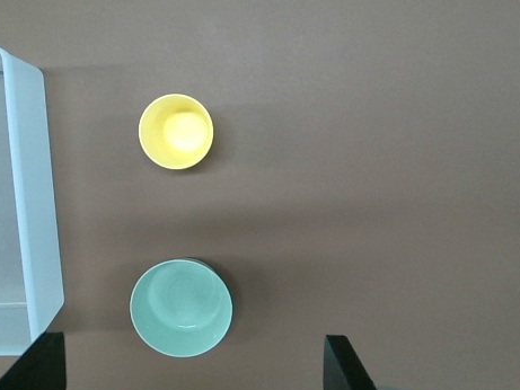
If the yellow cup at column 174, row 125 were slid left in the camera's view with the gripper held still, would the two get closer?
no
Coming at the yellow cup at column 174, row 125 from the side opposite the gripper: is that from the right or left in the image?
left
